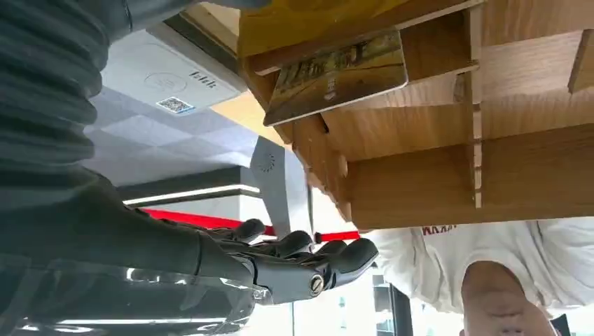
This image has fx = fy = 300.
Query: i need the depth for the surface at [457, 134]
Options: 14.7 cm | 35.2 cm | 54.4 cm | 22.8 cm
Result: 22.8 cm
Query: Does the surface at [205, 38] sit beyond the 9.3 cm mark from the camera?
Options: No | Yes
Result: Yes
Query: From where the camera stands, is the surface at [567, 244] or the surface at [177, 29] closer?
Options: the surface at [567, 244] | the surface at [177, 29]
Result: the surface at [177, 29]
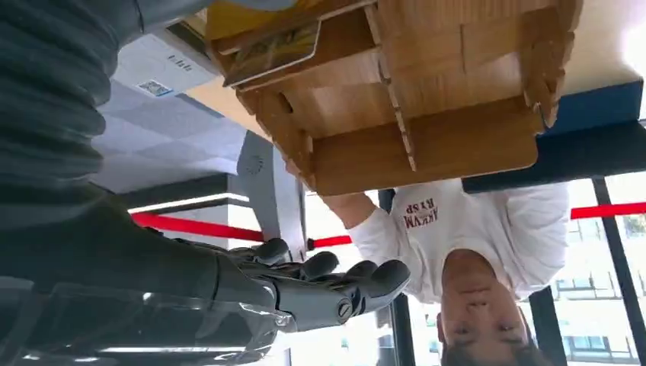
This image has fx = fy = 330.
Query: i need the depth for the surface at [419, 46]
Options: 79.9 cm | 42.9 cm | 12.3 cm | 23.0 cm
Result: 23.0 cm
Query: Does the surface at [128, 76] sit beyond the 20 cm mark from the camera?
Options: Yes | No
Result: Yes
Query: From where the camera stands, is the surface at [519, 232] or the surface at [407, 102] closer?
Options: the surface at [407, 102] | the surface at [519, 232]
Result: the surface at [407, 102]
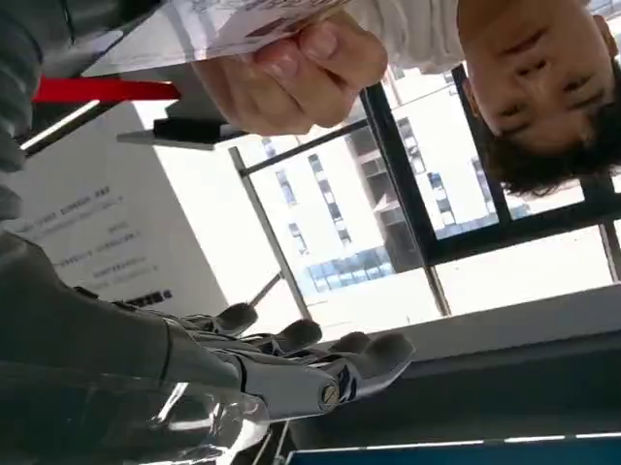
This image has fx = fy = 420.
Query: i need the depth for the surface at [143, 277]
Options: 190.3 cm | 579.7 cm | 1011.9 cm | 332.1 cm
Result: 332.1 cm
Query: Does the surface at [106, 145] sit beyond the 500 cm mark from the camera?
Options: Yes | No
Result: No
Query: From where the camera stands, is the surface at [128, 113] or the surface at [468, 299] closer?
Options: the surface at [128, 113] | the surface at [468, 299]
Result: the surface at [128, 113]
